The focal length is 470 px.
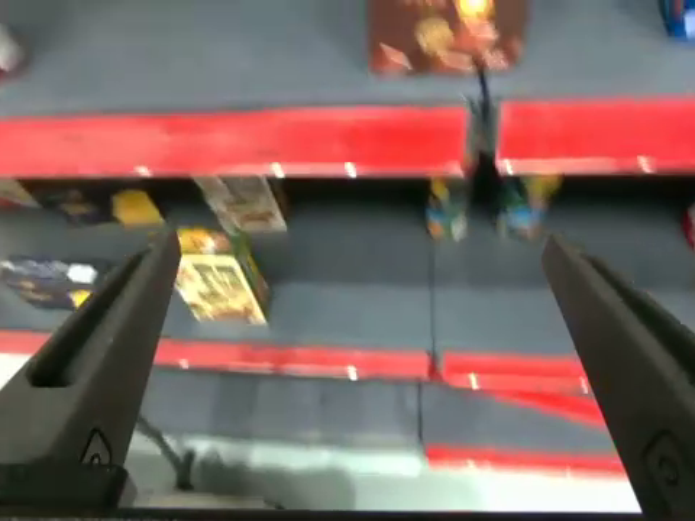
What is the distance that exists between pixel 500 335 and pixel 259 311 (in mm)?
313

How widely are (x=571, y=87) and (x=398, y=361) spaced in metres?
0.412

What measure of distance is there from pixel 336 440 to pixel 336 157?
793 millimetres

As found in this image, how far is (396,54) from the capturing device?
296 mm

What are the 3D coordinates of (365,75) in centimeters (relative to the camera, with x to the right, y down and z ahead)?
(1.1, -12.0, 30.7)

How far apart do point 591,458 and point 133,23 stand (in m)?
0.973

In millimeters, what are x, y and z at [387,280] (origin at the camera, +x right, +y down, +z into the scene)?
(55, 27, 664)

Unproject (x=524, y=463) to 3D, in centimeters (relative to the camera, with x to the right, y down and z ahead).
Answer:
(33.5, 38.6, 90.6)

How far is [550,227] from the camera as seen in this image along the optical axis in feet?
2.232

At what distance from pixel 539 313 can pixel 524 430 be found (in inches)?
15.95

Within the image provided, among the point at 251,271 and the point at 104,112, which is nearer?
the point at 104,112

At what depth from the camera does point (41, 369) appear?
0.255 feet

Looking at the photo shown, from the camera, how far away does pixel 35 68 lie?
34.4cm

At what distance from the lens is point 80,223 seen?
0.776m

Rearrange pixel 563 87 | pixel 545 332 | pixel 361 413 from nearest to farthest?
pixel 563 87
pixel 545 332
pixel 361 413

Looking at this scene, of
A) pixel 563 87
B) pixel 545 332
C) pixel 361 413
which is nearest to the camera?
pixel 563 87

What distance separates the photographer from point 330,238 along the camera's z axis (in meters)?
0.711

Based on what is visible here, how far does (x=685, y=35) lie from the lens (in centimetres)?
29.0

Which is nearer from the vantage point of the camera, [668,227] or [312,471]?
[668,227]

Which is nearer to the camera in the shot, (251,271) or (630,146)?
(630,146)

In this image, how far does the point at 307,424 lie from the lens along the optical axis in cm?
100.9

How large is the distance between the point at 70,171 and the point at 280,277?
14.32 inches

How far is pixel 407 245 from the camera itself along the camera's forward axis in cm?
69.0
